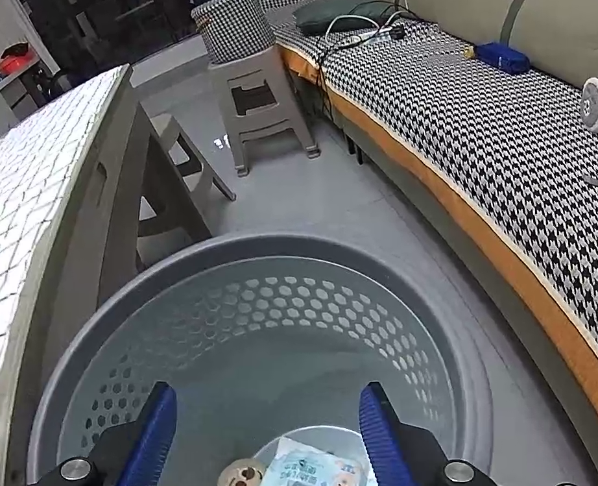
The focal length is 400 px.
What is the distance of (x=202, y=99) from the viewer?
2637mm

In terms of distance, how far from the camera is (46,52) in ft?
9.381

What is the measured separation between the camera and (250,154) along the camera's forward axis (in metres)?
1.864

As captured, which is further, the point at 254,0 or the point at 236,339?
the point at 254,0

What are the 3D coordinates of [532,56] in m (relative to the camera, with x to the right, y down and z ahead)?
(0.700, -0.584, 0.955)

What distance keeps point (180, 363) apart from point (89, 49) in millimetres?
3865

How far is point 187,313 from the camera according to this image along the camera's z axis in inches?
11.68

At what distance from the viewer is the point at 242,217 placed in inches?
59.99

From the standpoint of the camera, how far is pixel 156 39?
3.242 metres

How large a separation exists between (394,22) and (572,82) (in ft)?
2.706

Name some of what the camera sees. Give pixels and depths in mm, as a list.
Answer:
- basket [110, 313]: 257 mm

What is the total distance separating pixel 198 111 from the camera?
2.478 metres

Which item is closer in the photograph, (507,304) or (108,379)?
(108,379)

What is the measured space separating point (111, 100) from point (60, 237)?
0.420m

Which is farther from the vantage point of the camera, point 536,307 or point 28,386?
point 536,307

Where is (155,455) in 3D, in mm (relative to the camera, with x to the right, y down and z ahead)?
(-35, 51, 82)

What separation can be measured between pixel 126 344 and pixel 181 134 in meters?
1.220

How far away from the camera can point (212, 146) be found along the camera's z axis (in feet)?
6.606
